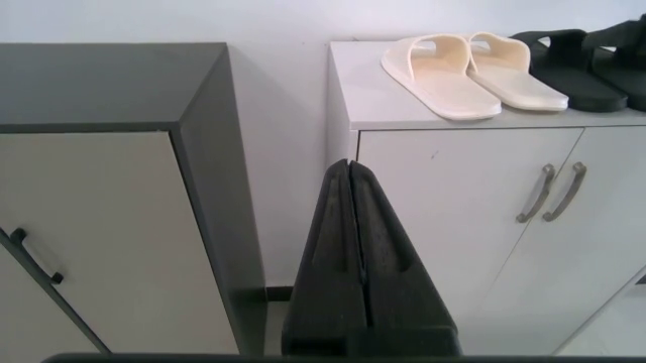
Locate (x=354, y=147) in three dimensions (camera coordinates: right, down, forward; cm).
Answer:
(3.9, -4.8, 40.5)

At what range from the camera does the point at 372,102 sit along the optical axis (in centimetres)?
41.9

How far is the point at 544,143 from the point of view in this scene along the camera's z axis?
42.6 centimetres

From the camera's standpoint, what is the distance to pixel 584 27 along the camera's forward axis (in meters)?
0.593

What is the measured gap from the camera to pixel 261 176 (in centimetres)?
72.5

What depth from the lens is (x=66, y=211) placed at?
0.388 m

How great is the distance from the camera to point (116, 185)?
14.56 inches

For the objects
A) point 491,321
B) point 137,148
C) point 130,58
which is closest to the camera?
point 137,148

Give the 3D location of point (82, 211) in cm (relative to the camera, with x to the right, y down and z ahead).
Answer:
(-28.6, 2.9, 39.0)

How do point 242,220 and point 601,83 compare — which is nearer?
point 601,83

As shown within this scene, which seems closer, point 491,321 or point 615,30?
point 615,30

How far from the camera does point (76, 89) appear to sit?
40.1cm

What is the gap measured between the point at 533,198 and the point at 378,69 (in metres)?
0.297

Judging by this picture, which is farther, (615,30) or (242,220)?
(242,220)

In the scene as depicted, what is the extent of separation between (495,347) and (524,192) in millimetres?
523

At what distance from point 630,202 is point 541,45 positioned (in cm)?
28.6

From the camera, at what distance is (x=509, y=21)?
58.2 centimetres

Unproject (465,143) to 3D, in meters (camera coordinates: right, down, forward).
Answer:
(0.181, -0.054, 0.418)

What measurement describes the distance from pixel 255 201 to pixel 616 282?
0.761 m

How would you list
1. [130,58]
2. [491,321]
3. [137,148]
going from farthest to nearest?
[491,321] > [130,58] > [137,148]

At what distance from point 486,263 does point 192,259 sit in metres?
0.485

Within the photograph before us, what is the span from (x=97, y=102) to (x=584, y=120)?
1.923 feet

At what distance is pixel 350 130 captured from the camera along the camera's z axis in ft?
1.292
